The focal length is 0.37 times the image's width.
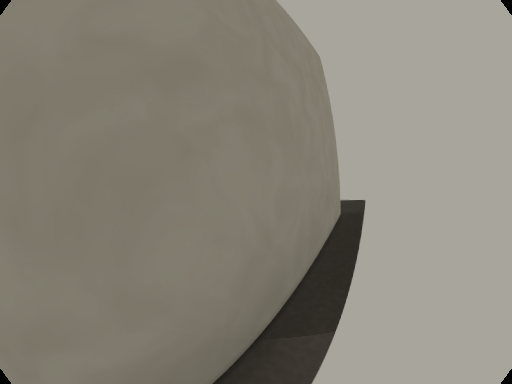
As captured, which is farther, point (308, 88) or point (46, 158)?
point (308, 88)

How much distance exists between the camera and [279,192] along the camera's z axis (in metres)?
1.053

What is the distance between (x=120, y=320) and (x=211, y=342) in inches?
16.48

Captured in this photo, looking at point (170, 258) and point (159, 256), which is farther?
point (170, 258)

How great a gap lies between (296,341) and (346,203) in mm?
3139

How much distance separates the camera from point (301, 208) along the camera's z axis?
1.339 meters

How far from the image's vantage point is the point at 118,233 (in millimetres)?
369

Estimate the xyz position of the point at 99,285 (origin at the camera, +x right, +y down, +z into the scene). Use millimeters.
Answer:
(-383, 229, 304)

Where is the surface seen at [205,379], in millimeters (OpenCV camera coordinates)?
(-227, 844, 517)

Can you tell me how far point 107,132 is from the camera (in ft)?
1.117

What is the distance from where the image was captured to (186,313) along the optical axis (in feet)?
1.683

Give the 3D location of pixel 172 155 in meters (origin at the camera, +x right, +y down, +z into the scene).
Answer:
(-0.246, -0.108, 0.508)

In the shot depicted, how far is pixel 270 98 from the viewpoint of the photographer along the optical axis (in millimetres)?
993

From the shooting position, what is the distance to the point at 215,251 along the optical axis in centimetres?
64.5

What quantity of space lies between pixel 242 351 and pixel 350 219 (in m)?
2.384

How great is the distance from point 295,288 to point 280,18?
2390 millimetres

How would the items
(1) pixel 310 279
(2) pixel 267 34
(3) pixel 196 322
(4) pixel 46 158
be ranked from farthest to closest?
(1) pixel 310 279 → (2) pixel 267 34 → (3) pixel 196 322 → (4) pixel 46 158

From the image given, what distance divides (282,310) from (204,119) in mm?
1199

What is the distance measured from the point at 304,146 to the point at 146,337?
59.08 inches

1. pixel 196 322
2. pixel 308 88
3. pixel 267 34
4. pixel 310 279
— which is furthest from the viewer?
pixel 308 88

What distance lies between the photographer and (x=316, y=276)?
139.4cm

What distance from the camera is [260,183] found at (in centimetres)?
89.3

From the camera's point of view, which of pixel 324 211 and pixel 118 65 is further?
pixel 324 211
